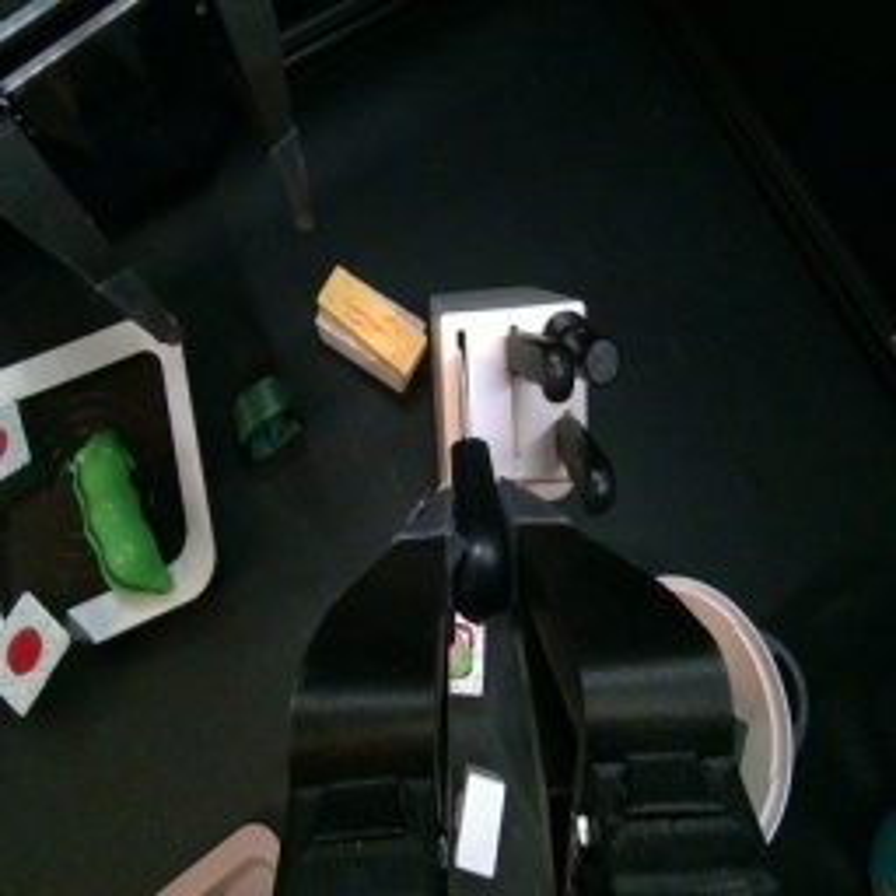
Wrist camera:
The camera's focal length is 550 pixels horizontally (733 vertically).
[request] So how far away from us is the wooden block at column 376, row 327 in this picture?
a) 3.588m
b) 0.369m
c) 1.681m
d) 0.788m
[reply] b) 0.369m
